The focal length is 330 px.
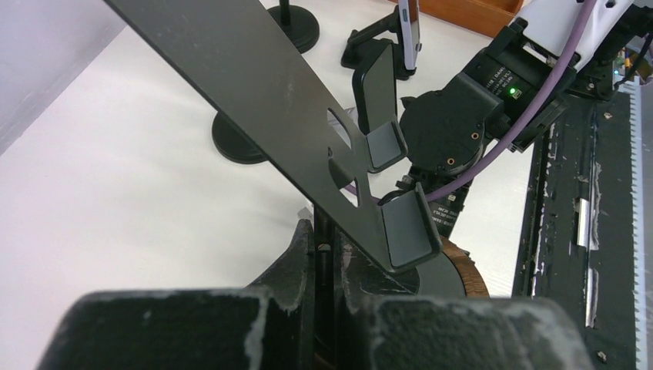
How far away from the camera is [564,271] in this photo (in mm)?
404

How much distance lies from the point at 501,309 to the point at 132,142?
1.773ft

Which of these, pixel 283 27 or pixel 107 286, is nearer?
pixel 107 286

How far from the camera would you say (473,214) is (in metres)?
0.436

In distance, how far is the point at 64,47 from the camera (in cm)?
50.4

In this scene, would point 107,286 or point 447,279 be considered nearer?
point 447,279

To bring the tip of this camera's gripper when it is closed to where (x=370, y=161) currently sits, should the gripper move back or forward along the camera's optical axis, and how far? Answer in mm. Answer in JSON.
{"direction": "back", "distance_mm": 20}

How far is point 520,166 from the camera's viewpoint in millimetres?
470

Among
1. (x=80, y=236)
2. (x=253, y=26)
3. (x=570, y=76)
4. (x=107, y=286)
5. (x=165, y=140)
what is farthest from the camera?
(x=165, y=140)

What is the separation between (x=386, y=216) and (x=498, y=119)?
17.7 centimetres

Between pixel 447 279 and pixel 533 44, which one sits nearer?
pixel 447 279

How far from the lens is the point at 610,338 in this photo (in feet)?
1.217

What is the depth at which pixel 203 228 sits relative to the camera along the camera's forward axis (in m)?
0.421

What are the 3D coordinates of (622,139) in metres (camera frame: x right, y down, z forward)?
(0.431, -0.068, 0.489)

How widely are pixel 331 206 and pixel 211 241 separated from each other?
0.375 metres

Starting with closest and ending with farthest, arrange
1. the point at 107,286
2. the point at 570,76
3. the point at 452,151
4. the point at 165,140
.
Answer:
the point at 452,151
the point at 570,76
the point at 107,286
the point at 165,140

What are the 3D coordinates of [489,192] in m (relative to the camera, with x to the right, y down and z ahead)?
(0.214, 0.009, 0.451)

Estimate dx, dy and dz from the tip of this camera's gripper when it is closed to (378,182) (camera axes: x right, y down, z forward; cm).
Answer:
(6.5, -2.4, 30.5)

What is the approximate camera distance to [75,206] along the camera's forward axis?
430 mm

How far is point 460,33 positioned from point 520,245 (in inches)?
15.00

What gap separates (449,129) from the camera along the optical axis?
21.8 cm

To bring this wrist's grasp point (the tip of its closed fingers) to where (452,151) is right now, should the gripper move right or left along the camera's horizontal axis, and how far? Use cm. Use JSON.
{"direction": "right", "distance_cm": 8.0}

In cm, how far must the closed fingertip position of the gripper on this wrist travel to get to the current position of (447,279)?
5.7

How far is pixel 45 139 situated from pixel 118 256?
227 mm

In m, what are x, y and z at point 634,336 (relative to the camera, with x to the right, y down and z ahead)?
(0.342, 0.169, 0.373)

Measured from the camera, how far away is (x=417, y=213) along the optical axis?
103 millimetres

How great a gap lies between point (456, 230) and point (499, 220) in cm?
6.1
